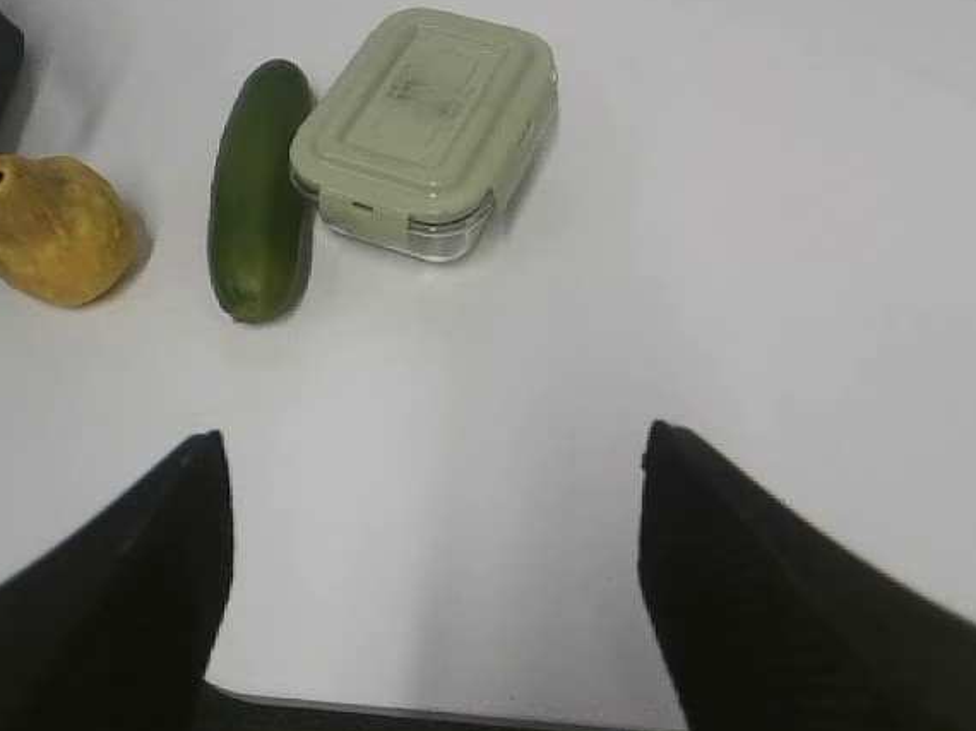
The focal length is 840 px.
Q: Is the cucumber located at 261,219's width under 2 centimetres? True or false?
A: False
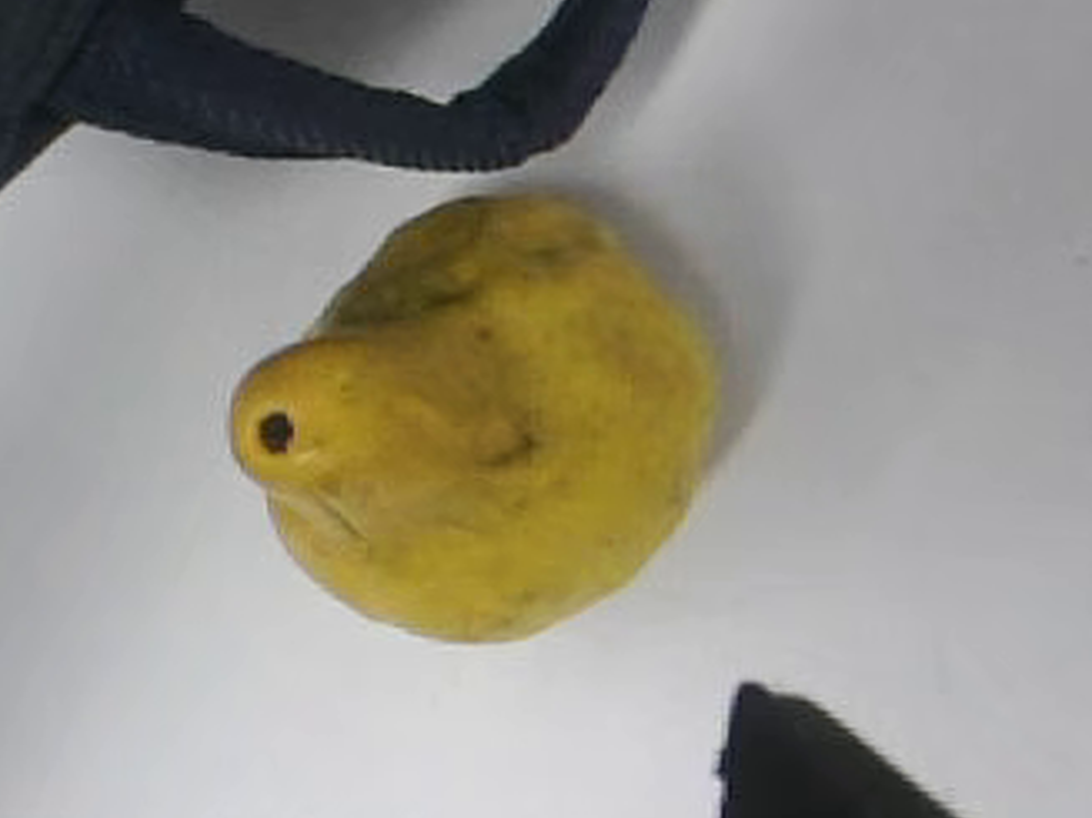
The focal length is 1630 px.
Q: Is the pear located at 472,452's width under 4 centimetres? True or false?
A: False
